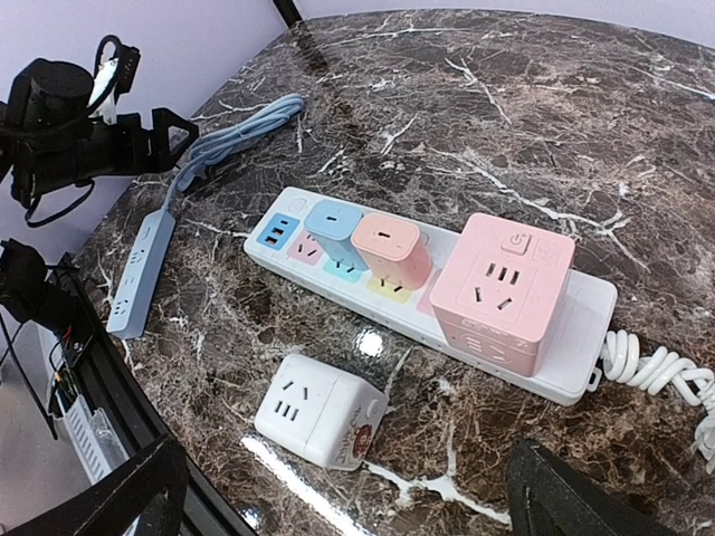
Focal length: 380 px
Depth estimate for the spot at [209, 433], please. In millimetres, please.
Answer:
289 millimetres
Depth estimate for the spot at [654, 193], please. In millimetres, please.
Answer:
241 millimetres
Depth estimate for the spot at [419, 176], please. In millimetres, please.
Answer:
347 millimetres
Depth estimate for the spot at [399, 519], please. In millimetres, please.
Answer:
204 millimetres
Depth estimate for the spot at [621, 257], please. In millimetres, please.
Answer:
231 millimetres
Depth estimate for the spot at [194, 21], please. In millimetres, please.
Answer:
632 millimetres
